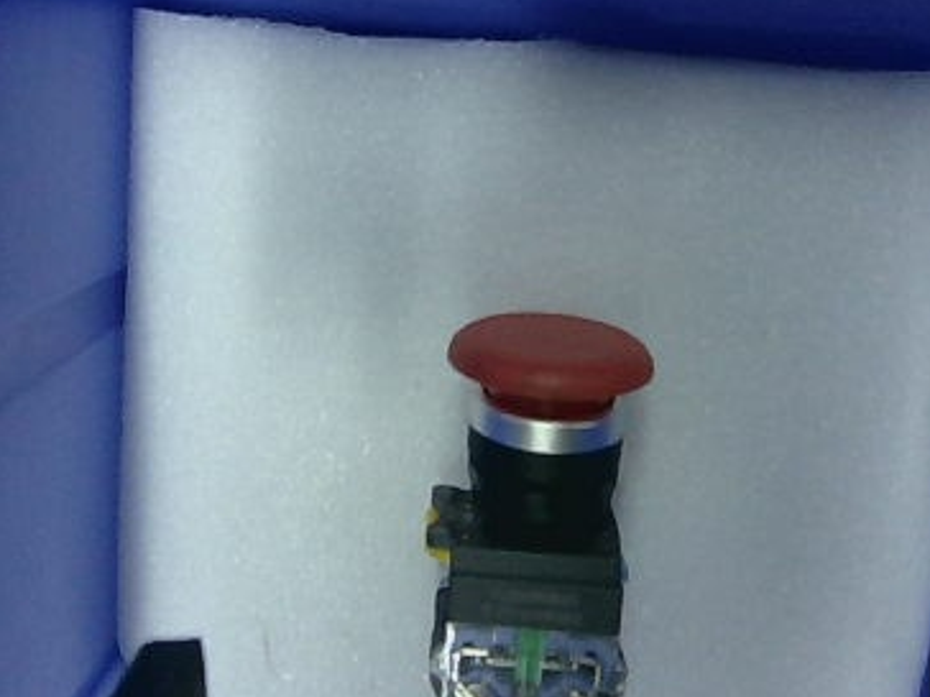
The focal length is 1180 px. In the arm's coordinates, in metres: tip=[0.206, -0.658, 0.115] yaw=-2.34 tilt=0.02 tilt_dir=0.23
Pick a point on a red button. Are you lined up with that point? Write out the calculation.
Red button: pixel (545, 366)
Where the gripper would land: (560, 512)
Error right in the image ≈ -0.002 m
Error up in the image ≈ 0.028 m
Image right, in the arm's axes = (cos(yaw), sin(yaw)) = (cos(-2.34), sin(-2.34)) = (-0.696, -0.718)
Image up, in the arm's axes = (-sin(yaw), cos(yaw)) = (0.718, -0.696)
Move = error right × image right + error up × image up = -0.002 × (-0.696, -0.718) + 0.028 × (0.718, -0.696) = (0.021, -0.018) m
New position = tip + move = (0.206, -0.658) + (0.021, -0.018) = (0.227, -0.676) m
Distance to move = √(0.021² + (-0.018)²) = 0.028 m
Lined up (within 0.02 m)? 0.028 ≥ 0.02, so no
